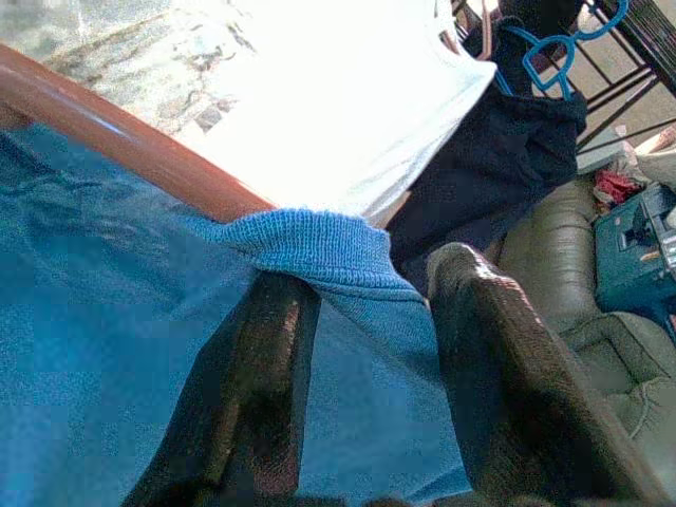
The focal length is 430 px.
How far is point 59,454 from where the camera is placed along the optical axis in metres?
0.13

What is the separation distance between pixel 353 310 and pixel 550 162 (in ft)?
1.95

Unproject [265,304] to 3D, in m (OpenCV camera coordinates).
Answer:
(-0.012, 0.009, 0.071)

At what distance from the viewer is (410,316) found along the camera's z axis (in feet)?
0.28

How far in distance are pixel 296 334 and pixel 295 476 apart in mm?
22

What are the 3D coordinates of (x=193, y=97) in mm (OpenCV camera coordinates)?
(-395, -427, 1180)

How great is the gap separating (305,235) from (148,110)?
1.14 m

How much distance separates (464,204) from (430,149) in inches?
4.02

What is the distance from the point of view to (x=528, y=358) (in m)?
0.06

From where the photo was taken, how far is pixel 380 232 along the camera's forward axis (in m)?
0.09

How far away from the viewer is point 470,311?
0.237 ft

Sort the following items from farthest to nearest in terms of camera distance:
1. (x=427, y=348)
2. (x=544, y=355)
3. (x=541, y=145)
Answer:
1. (x=541, y=145)
2. (x=427, y=348)
3. (x=544, y=355)

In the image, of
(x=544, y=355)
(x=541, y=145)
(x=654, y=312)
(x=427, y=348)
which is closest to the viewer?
(x=544, y=355)

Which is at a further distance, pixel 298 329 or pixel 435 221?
pixel 435 221

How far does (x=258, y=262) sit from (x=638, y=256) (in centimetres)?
125.3

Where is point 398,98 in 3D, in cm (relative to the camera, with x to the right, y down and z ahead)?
(9.0, -22.1, 61.6)

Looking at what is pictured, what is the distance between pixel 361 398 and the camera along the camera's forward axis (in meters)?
0.11

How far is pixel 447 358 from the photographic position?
84 mm

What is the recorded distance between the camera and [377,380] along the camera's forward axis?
11.0 centimetres

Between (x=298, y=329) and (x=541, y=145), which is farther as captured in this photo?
(x=541, y=145)

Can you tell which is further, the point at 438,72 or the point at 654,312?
the point at 654,312

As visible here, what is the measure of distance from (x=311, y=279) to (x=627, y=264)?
48.73 inches

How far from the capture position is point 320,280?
0.08 meters
